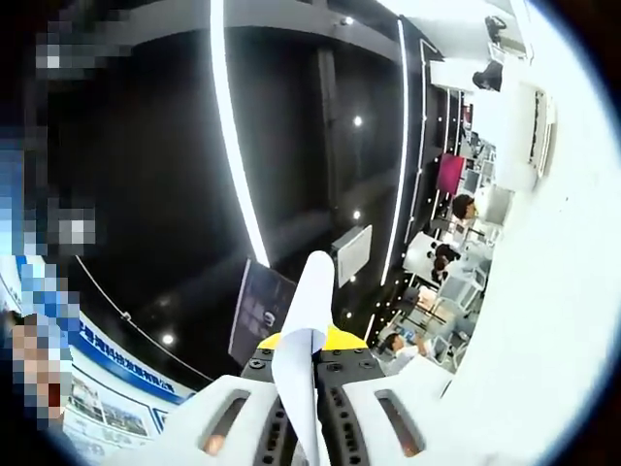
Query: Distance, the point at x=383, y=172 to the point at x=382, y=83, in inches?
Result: 66.4 in
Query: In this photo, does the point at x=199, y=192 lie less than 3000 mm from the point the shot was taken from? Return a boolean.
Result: true
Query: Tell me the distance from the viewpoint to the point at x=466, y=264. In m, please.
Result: 2.200 m
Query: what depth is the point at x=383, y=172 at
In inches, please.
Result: 139.0 in
